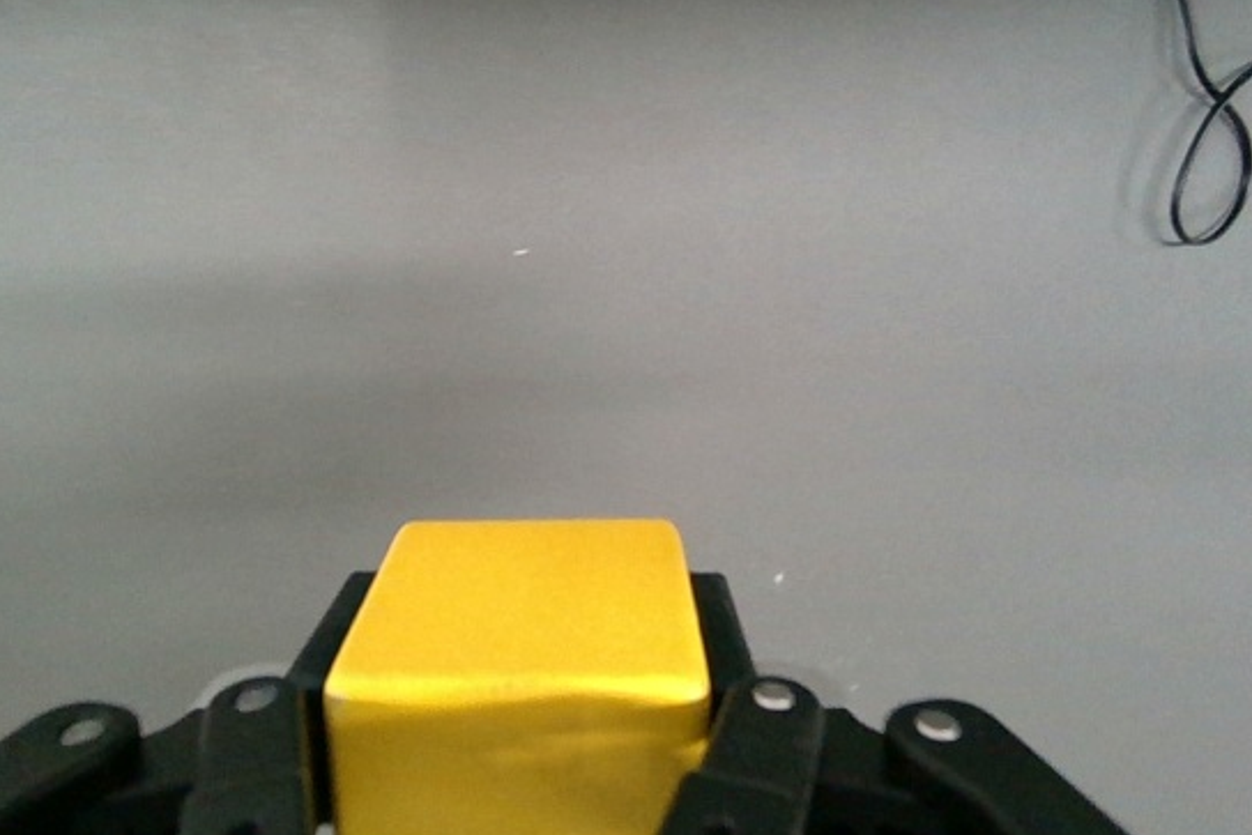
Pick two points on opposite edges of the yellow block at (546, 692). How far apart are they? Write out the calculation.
Real size ≈ 4.6 cm
Edge pixels: (325, 692), (707, 692)
Size in the image = 707 - 325 = 382 px
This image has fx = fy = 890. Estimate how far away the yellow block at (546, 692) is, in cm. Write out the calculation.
Distance from the camera = focal length · real size / size in the image = 890 · 4.6 / 382 = 10.7 cm
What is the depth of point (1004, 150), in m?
0.439
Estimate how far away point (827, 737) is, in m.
0.108
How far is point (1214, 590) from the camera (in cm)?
49.7
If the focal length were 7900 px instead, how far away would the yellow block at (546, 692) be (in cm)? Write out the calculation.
Distance from the camera = focal length · real size / size in the image = 7900 · 4.6 / 382 = 95.1 cm
